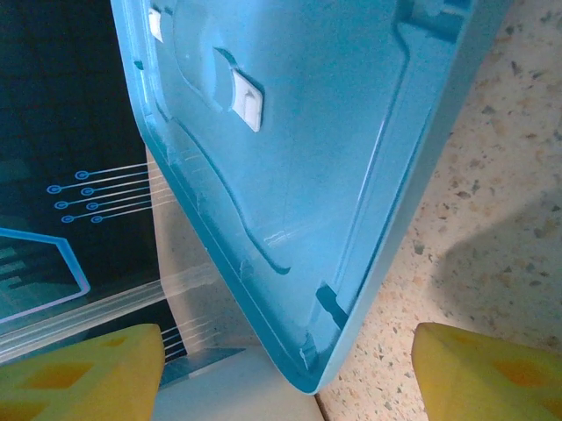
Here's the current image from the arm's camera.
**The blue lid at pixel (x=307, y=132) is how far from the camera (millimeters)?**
128 millimeters

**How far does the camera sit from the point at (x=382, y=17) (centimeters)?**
8.6 centimeters

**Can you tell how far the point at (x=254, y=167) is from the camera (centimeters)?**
17.9 centimeters

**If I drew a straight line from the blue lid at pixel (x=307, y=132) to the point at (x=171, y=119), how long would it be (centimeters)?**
19.8 centimeters

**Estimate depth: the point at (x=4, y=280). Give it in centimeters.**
57.7 centimeters

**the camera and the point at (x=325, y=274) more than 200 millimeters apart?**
no

